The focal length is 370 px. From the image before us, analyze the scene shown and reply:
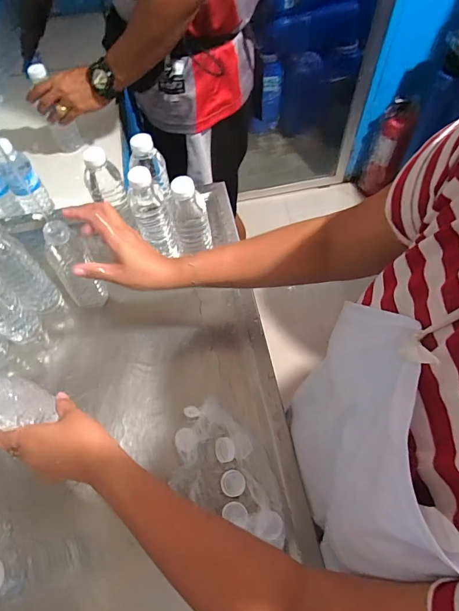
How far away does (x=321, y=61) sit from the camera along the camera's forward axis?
6.647 feet

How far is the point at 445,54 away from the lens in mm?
1354

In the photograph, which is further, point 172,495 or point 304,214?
point 304,214

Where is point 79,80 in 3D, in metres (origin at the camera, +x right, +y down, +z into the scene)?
(-0.288, -0.431, 0.726)

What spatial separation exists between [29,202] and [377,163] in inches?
61.60

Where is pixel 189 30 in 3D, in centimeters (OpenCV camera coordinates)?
(-7.2, -49.1, 68.4)

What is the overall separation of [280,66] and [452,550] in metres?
2.255

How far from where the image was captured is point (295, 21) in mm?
1811

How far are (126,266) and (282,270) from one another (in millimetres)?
200

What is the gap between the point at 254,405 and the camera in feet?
1.705

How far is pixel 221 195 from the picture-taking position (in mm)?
728

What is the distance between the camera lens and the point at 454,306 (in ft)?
0.793

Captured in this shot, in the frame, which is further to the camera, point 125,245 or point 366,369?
point 125,245

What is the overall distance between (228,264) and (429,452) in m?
0.320

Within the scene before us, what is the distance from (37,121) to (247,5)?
0.563 meters

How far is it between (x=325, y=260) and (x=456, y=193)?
0.211 m

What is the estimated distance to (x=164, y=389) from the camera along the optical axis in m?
0.544

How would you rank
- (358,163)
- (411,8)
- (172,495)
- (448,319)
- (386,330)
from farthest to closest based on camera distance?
(358,163) > (411,8) > (172,495) > (386,330) > (448,319)

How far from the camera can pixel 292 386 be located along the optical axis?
1399 mm

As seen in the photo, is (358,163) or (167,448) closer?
(167,448)

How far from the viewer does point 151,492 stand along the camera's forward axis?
1.136ft

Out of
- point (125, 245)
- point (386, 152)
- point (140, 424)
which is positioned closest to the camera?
point (125, 245)

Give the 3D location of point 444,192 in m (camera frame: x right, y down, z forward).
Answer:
(0.160, -0.084, 0.284)
